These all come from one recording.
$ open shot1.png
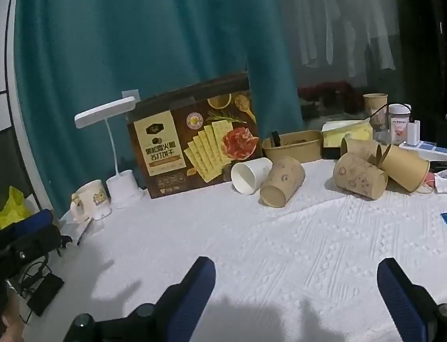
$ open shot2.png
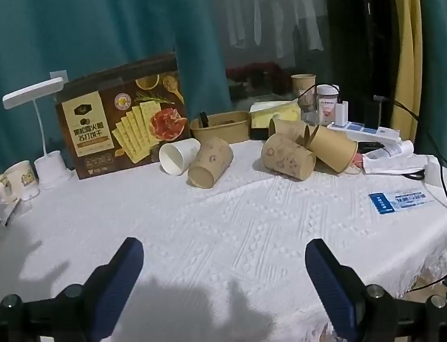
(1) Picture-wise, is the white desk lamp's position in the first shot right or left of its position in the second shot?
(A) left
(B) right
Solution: B
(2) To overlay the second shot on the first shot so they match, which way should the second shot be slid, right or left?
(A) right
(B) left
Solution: A
